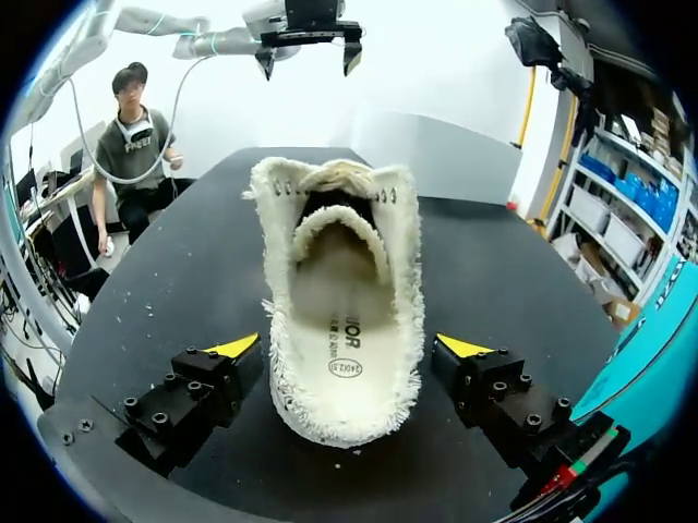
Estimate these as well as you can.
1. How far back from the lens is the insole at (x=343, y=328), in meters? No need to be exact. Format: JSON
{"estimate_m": 0.11}
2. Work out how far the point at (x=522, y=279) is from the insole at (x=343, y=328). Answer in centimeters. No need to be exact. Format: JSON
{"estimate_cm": 24}
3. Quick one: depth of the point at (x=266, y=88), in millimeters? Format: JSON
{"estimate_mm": 1087}
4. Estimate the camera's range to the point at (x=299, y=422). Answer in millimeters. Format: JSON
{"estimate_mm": 75}
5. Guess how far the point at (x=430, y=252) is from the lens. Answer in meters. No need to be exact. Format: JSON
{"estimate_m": 0.25}
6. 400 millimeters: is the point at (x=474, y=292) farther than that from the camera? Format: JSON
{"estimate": false}
